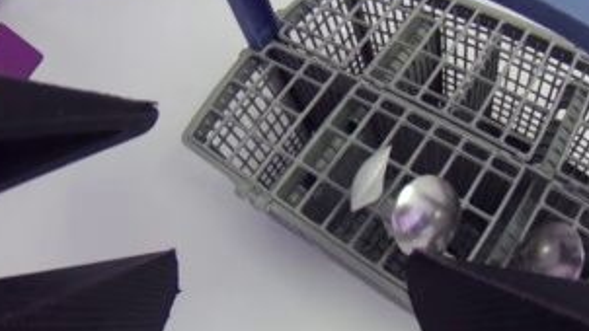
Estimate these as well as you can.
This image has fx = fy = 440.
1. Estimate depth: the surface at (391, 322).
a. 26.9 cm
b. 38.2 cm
a.
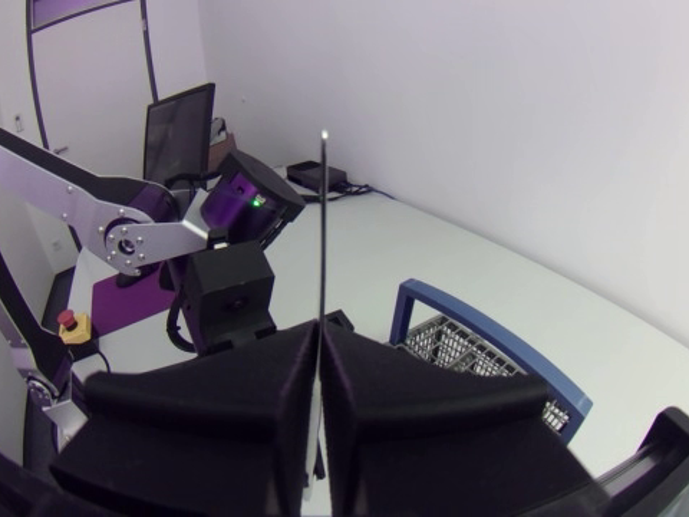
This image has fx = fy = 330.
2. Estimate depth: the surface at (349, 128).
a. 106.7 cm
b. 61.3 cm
a.
